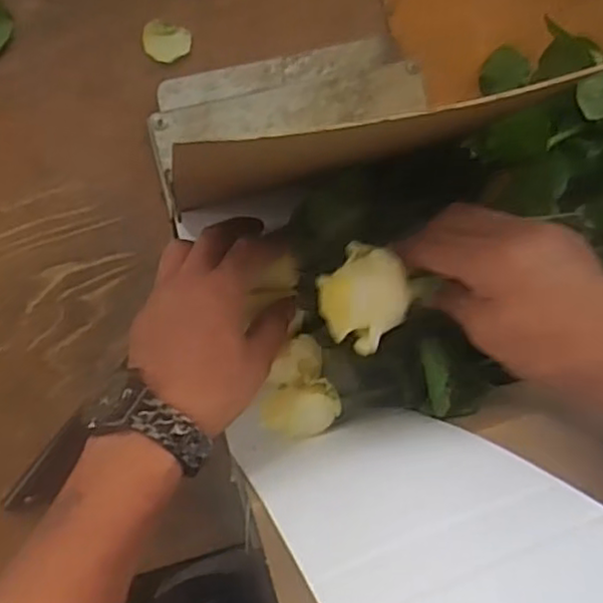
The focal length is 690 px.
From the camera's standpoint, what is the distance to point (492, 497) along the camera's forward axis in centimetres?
30.8

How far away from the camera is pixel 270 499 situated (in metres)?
0.36

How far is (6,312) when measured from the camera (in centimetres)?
52.0

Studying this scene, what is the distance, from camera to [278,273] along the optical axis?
0.46 meters

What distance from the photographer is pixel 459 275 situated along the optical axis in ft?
1.22

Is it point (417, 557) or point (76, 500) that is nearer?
point (417, 557)

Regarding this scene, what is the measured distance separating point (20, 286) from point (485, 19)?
0.44 meters

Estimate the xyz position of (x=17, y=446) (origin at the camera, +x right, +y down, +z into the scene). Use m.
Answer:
(-0.216, 0.110, 0.516)

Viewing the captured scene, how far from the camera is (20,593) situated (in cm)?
31.4

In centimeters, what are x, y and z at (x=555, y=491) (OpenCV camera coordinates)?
(11.0, 8.2, 30.4)

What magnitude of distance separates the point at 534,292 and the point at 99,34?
0.39 metres

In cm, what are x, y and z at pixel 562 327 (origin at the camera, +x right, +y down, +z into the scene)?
(13.3, 1.3, 35.6)

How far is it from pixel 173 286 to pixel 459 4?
14.24 inches

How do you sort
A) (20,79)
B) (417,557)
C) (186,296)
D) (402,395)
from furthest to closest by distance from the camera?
(20,79), (402,395), (186,296), (417,557)

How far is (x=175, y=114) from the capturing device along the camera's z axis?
51.5 centimetres

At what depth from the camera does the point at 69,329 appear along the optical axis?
0.53 m

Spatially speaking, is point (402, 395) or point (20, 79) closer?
point (402, 395)

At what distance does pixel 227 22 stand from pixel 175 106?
85 mm

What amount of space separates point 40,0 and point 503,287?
41.4cm

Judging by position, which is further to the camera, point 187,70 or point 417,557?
point 187,70

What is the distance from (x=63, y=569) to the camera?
0.32 meters

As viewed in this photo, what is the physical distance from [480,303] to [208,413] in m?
0.16

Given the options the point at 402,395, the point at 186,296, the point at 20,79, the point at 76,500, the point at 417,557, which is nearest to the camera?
the point at 417,557
